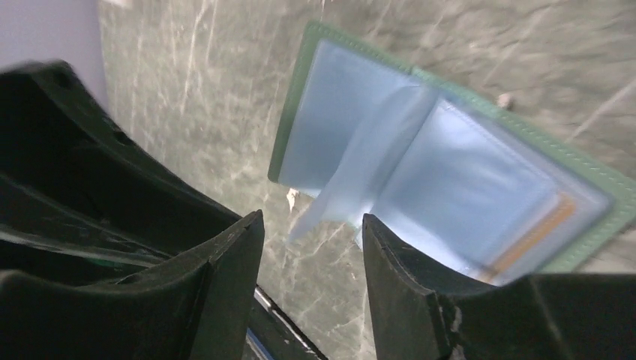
Q: In the camera image, which side of the wallet, left or right, is the one farther from the gripper?
A: Right
Q: Would a small leftward step of the gripper, as seen by the wrist camera, shrink its side-to-side gap to the wallet?
A: No
